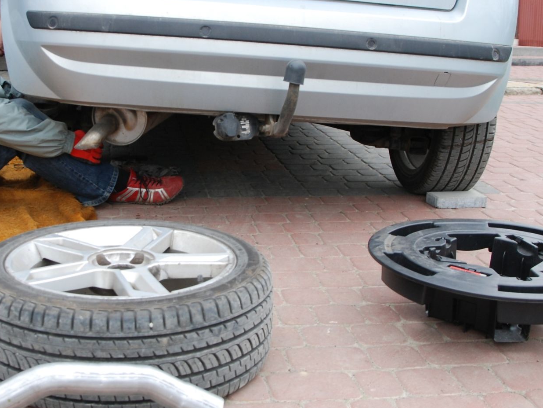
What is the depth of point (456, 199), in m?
3.963
